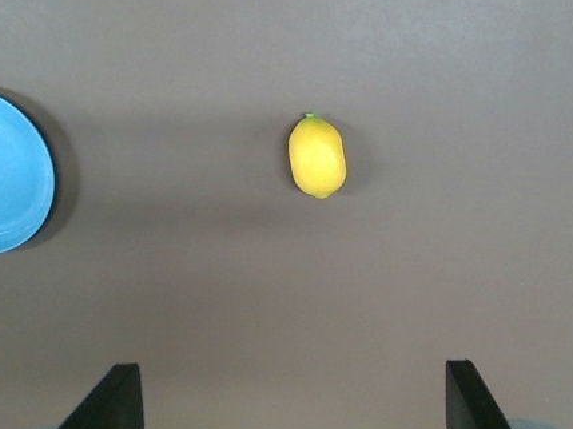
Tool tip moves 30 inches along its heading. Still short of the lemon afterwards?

no

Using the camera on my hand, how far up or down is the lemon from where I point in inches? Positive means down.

-1.9

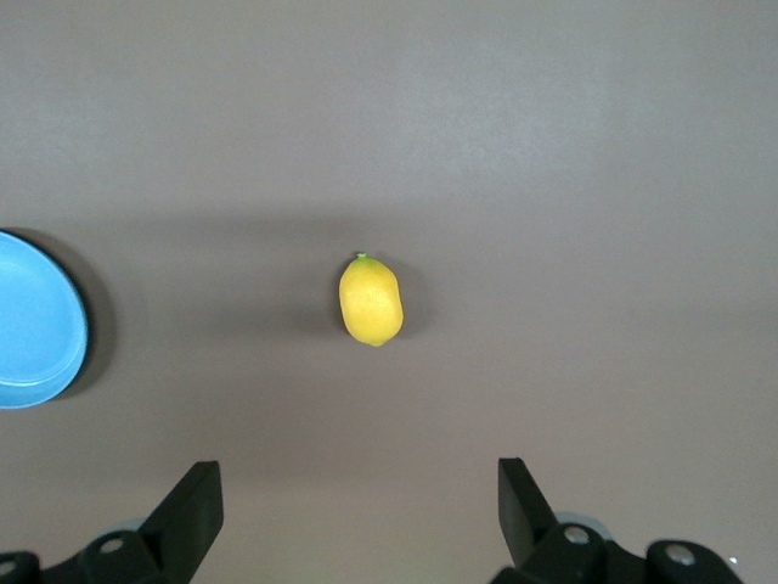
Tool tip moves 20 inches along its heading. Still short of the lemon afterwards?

no

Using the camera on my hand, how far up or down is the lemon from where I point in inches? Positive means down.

-0.6

